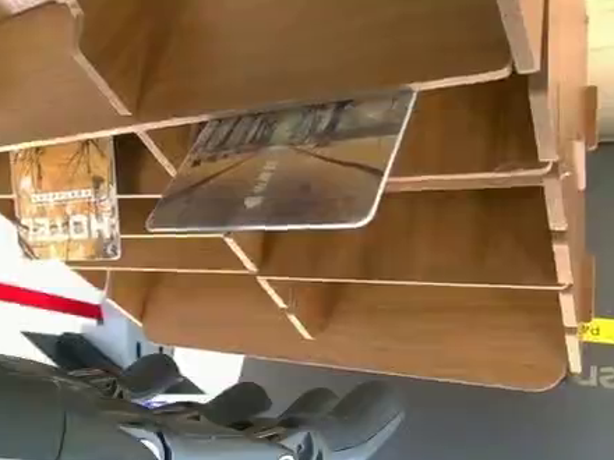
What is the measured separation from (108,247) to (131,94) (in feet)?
0.189

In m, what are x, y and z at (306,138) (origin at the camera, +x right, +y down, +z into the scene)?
(0.000, -0.020, 0.134)

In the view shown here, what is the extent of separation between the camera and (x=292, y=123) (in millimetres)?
140

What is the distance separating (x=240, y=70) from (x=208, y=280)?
15.9 centimetres

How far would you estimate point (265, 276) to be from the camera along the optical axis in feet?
0.716

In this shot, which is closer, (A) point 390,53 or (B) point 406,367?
(A) point 390,53

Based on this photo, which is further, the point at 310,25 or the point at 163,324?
the point at 163,324

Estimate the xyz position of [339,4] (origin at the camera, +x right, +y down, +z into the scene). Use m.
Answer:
(0.007, -0.053, 0.143)

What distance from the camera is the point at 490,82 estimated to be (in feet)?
0.514

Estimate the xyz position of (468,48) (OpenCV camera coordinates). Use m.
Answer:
(0.032, -0.036, 0.125)

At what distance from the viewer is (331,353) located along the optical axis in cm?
25.4

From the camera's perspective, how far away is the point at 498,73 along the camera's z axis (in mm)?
121

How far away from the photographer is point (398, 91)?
132 millimetres

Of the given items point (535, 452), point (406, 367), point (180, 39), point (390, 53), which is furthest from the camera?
point (535, 452)

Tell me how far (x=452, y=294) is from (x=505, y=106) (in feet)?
0.347

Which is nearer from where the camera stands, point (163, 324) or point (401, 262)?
point (401, 262)

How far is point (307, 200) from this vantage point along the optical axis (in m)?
0.119

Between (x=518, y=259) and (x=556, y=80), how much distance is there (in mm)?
62

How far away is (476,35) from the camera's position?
0.125 m

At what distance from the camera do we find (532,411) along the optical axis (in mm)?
300

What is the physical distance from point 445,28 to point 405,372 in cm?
14.8

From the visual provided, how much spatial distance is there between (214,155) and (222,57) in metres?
0.030

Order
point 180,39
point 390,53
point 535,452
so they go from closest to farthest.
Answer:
point 390,53, point 180,39, point 535,452
